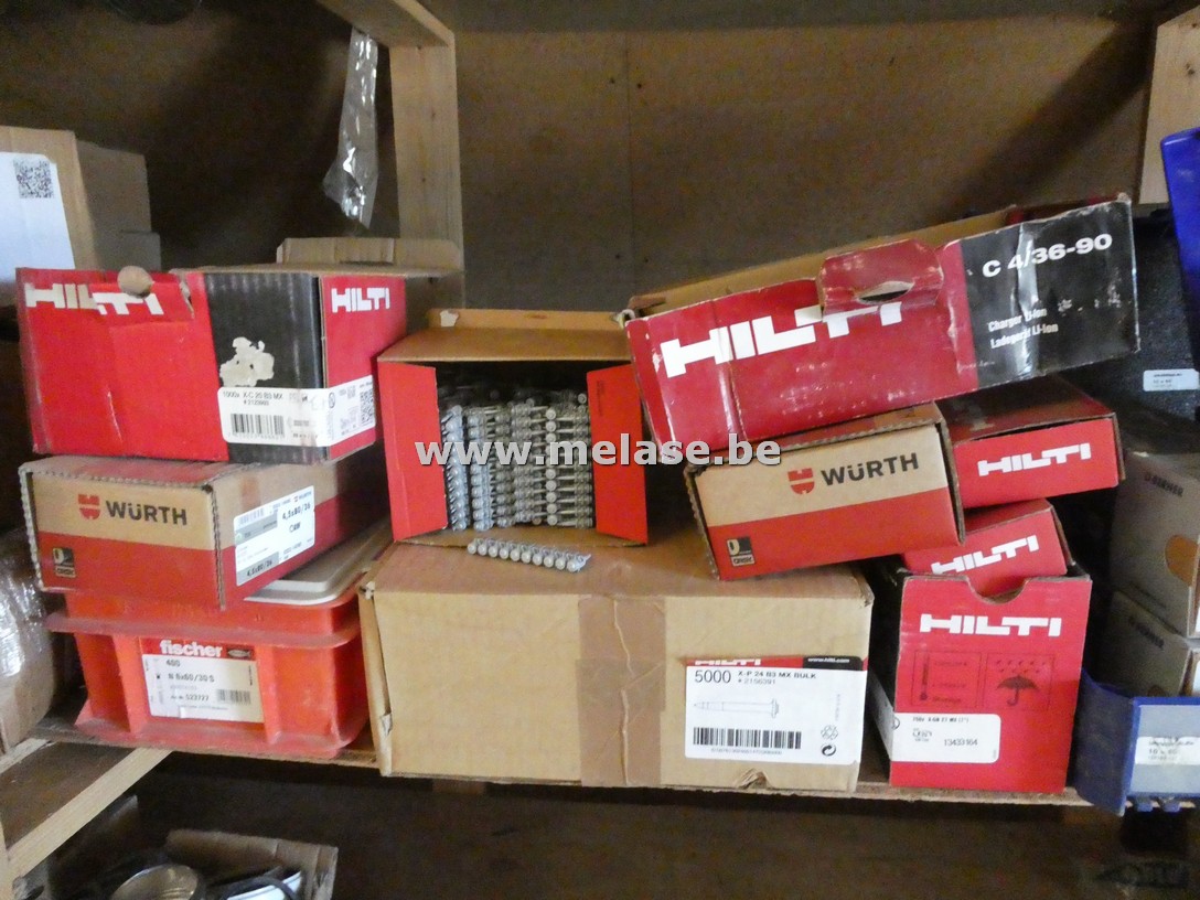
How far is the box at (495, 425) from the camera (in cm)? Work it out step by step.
Edge pixels: (380, 425), (644, 425)
Physical span ~ 18.6 cm
Span in pixels = 644 - 380 = 264 px
Focal length ~ 830 px
Distance from the camera = focal length * physical span / span in pixels = 830 * 18.6 / 264 = 58.5 cm
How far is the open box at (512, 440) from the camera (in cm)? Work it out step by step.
Edge pixels: (380, 425), (644, 427)
Physical span ~ 18.7 cm
Span in pixels = sqrt((644 - 380)**2 + (427 - 425)**2) = 264 px
Distance from the camera = focal length * physical span / span in pixels = 830 * 18.7 / 264 = 58.8 cm
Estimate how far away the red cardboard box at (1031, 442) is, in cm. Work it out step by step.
Edge pixels: (952, 452), (1117, 426)
Physical span ~ 11.1 cm
Span in pixels = sqrt((1117 - 952)**2 + (452 - 426)**2) = 167 px
Distance from the camera = focal length * physical span / span in pixels = 830 * 11.1 / 167 = 55.2 cm
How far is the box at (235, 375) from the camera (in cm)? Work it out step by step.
Edge pixels: (17, 323), (408, 323)
Physical span ~ 26.4 cm
Span in pixels = 408 - 17 = 391 px
Distance from the camera = focal length * physical span / span in pixels = 830 * 26.4 / 391 = 56.0 cm
